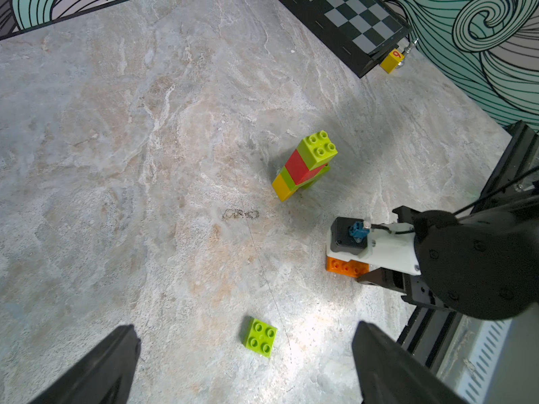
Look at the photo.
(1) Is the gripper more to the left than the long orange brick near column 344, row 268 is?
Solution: yes
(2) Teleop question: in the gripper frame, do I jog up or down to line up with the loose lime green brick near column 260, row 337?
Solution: It's down.
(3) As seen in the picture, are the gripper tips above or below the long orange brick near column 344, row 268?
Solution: The gripper tips appear below the long orange brick near column 344, row 268 in the picture.
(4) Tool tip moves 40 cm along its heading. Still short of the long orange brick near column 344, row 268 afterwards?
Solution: no
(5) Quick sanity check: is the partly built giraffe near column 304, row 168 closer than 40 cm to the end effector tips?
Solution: yes
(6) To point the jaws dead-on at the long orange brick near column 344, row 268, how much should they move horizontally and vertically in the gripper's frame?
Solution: It's 0.146 m to the right and 0.137 m down.
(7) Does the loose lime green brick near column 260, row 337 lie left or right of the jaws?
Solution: The answer is right.
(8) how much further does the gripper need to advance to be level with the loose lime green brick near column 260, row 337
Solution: It's 0.119 m.
